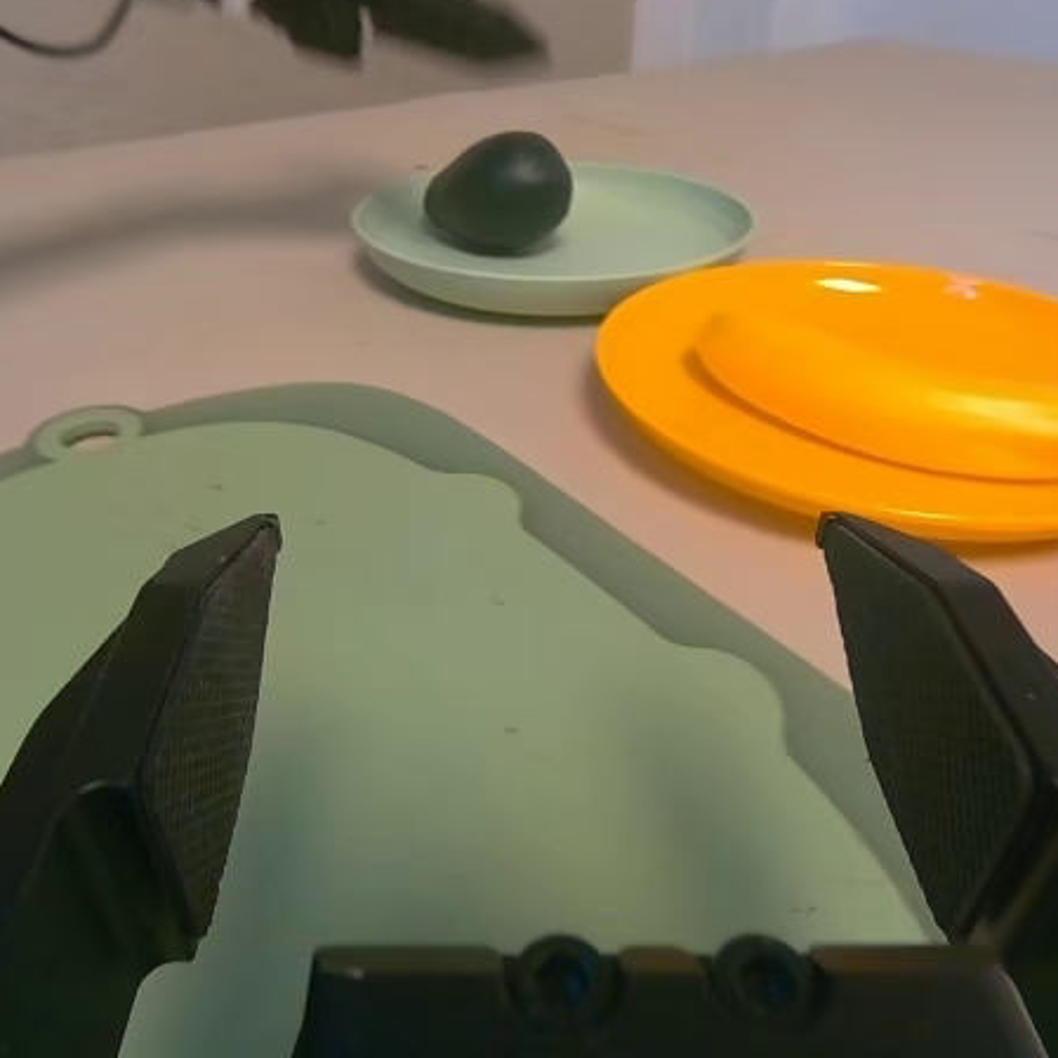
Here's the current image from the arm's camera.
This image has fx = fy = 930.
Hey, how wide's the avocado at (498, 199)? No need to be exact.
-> 2 inches
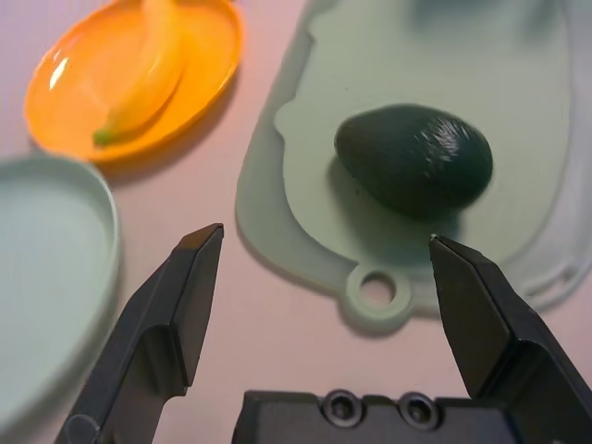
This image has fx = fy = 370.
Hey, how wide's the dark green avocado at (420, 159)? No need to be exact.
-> 2 inches
